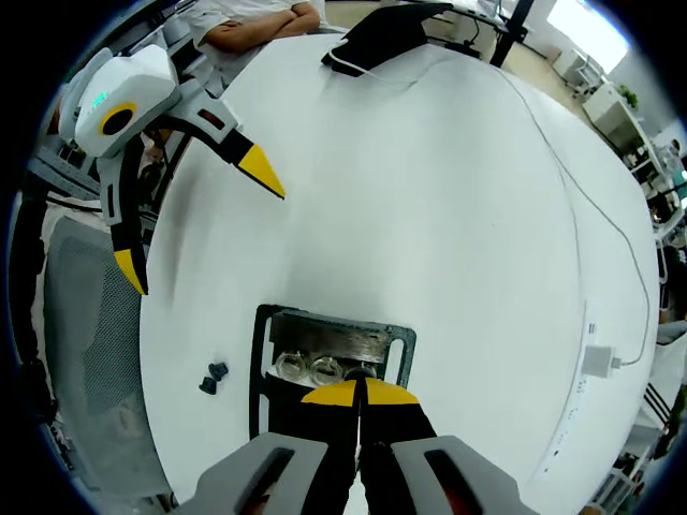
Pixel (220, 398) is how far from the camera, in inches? 6.9 in
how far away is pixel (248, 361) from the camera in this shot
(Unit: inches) 7.1 in
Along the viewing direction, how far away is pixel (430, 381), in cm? 17.8 cm
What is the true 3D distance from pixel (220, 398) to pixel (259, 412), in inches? 1.8 in
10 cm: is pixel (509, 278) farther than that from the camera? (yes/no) Yes
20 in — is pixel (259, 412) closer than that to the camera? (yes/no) Yes
